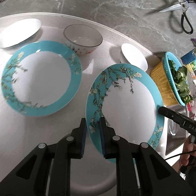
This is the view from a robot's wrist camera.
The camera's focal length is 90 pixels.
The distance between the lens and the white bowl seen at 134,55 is 0.39 meters.
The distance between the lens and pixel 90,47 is 0.25 meters.
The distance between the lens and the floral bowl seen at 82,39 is 0.31 meters.
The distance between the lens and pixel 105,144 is 0.08 meters.
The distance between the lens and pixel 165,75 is 0.34 meters.
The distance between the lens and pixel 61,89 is 0.24 meters.
